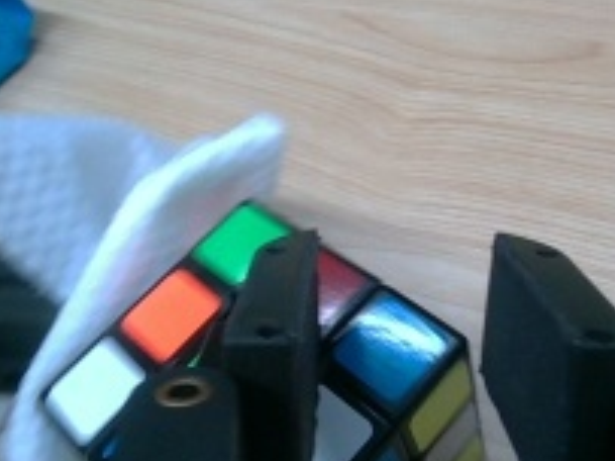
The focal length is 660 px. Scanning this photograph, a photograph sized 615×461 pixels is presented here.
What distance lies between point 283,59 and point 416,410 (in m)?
0.188

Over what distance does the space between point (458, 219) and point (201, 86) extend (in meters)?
0.122

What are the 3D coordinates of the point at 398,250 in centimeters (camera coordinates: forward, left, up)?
(18.5, -2.6, -0.6)

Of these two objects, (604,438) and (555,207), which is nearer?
(604,438)

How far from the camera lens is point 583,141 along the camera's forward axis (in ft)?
0.626

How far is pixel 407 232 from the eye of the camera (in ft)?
0.618

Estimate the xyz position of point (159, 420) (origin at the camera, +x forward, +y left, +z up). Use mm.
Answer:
(65, 15, -19)

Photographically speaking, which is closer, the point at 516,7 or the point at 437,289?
the point at 437,289

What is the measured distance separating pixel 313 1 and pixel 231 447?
0.787ft

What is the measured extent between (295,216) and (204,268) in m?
0.095

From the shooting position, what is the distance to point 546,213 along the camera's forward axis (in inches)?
7.05

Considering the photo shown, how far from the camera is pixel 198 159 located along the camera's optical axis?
0.118 metres

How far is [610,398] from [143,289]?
0.256 ft

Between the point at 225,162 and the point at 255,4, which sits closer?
the point at 225,162

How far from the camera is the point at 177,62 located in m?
0.272

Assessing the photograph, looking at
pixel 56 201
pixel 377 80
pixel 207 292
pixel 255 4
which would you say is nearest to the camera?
pixel 207 292

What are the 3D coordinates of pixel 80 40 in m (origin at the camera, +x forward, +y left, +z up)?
(0.303, 0.101, 0.085)

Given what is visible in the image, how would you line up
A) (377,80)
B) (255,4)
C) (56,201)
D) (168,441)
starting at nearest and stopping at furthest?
(168,441)
(56,201)
(377,80)
(255,4)

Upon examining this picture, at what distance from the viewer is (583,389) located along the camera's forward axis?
0.228ft

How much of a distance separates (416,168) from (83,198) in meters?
0.103

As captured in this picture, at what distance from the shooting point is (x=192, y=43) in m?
0.277

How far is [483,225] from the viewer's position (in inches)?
7.18

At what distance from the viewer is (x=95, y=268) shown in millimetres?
109
